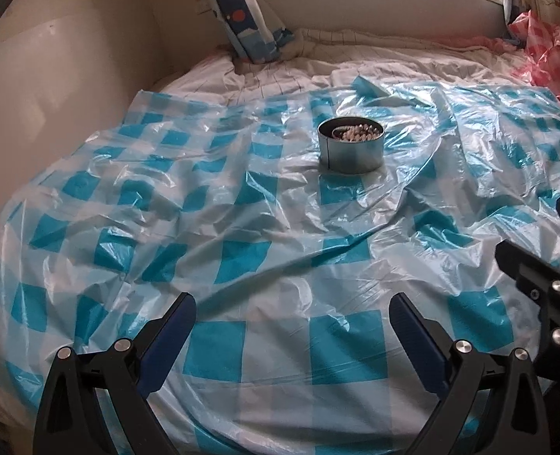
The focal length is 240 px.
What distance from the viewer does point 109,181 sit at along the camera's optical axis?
1.034 feet

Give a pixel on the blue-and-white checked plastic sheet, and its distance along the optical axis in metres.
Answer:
(230, 216), 0.288 metres

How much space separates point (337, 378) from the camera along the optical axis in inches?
5.73

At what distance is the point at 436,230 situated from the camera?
21.5cm

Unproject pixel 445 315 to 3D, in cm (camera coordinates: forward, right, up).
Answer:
(14.4, 12.6, -6.8)

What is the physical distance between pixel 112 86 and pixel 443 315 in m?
1.104

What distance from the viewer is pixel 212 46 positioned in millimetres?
907

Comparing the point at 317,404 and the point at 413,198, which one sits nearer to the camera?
the point at 317,404

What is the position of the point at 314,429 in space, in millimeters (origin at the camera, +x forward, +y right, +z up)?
(125, 23, -145)

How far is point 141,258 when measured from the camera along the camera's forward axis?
0.924ft

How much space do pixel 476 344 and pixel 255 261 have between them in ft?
0.725

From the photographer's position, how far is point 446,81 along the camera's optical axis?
1.749 ft

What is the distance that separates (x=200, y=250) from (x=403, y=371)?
0.786 feet

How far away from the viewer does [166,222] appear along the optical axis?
0.319m

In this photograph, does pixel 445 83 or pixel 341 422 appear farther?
pixel 445 83

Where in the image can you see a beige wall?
[59,71]

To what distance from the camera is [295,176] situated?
0.325 meters

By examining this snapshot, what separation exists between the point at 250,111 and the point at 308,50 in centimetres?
62.3

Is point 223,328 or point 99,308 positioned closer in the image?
point 223,328

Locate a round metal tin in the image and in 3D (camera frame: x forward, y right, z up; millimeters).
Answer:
(350, 145), at (292, 91, 107)
